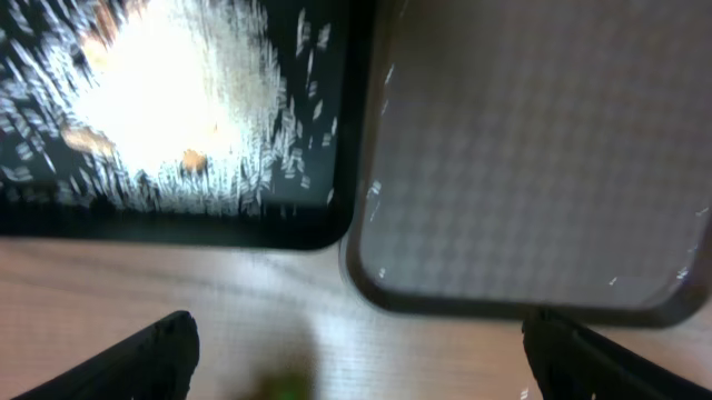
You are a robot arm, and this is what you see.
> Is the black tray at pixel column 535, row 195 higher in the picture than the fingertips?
Yes.
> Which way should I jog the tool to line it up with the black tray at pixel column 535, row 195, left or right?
Easy: right.
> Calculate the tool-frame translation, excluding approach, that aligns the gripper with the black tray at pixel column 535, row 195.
Shift 126 mm to the right and 37 mm down.
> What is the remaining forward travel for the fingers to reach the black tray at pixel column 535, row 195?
162 mm ahead.
